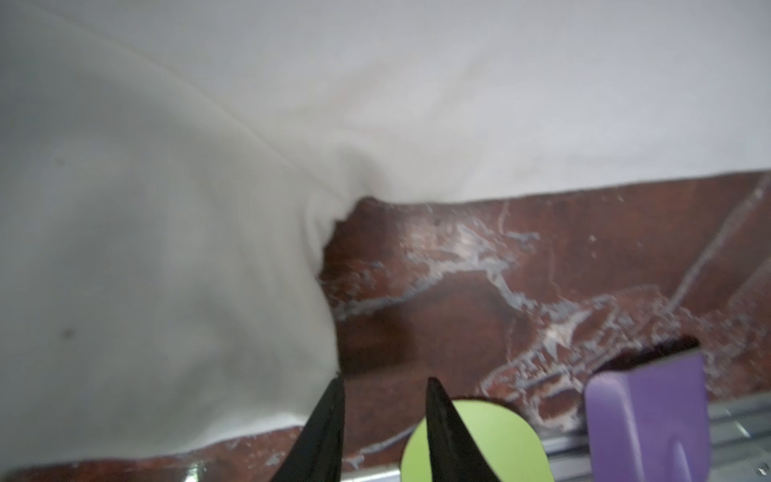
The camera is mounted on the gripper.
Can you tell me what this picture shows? A white cloth lies on a reddish-brown marbled surface, with a rounded yellow-green object, a purple object and two dark gripper fingertips near the bottom edge.
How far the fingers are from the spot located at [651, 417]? 0.136 m.
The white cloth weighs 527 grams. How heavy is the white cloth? 527 grams
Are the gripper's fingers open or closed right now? Slightly open
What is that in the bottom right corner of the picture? It is a purple object with flat sides, possibly made of plastic.
